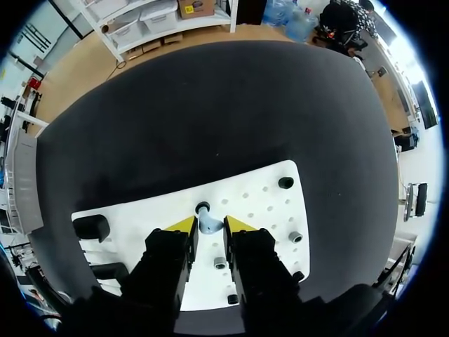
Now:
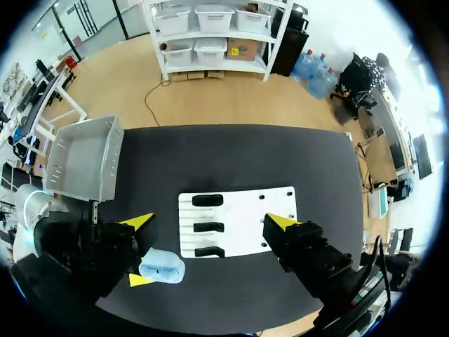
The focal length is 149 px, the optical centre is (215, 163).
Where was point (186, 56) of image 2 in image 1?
[134, 30]
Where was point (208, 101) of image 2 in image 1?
hidden
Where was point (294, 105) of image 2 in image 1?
hidden
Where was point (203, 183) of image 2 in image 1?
[95, 190]
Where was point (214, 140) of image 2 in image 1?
[103, 103]
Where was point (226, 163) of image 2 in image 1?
[118, 138]
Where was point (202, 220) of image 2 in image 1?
[106, 257]
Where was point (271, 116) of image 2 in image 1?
hidden
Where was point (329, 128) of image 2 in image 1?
hidden
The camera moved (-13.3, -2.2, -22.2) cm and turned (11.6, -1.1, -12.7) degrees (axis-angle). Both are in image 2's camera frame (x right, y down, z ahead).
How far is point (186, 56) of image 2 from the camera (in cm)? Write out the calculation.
In image 1: (134, 30)
Lens distortion: too large to triangulate
Depth by eye ≈ 117.5 cm
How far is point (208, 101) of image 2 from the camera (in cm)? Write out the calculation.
In image 1: hidden, so can't triangulate
Depth by eye ≈ 134.8 cm
